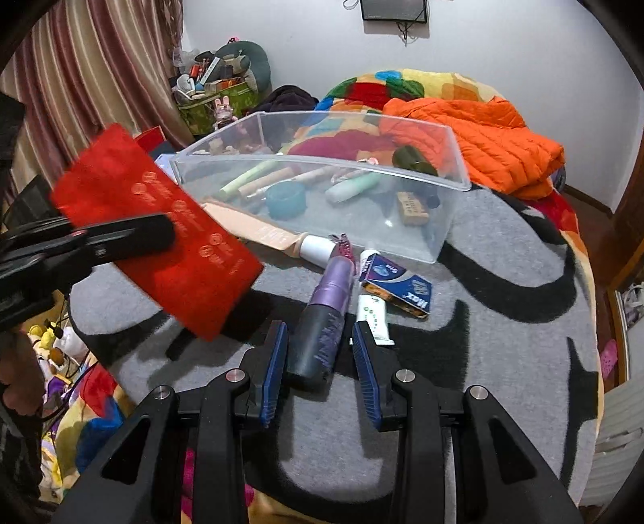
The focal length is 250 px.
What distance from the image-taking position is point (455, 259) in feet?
0.591

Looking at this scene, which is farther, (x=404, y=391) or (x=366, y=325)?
(x=366, y=325)

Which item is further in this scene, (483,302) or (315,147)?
(315,147)

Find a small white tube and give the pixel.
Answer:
(372,318)

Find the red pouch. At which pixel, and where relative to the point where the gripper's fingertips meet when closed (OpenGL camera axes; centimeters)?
[195,269], offset (-6.2, 3.6, 1.4)

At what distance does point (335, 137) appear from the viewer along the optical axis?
28.3 cm

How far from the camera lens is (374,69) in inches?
49.00

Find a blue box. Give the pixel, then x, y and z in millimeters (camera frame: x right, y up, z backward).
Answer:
[398,288], at (51, -13, -150)

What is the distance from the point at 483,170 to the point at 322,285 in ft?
1.425

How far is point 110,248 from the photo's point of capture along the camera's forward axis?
79mm

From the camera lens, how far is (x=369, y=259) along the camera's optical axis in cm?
16.3

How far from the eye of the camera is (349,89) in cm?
70.2

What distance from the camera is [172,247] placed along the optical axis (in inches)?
4.24

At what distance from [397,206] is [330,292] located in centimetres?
7.2

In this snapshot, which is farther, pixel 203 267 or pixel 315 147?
pixel 315 147

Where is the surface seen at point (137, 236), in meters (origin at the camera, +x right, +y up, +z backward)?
(-0.080, 0.014, -0.090)

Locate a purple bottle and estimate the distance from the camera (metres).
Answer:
(326, 315), 0.134 metres

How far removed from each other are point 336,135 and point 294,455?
1.047 feet

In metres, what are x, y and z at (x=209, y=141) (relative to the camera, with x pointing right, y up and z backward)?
(-0.119, 0.141, -0.235)

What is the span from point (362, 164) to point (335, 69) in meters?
1.772

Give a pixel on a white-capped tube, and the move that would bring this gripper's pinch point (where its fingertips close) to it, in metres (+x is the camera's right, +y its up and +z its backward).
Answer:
(317,248), offset (0.000, 0.050, -0.048)

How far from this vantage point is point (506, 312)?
0.471 feet

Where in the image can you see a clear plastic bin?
(450, 161)
